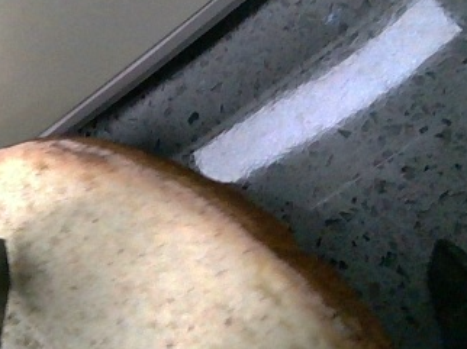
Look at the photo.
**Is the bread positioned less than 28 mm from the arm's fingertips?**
Yes

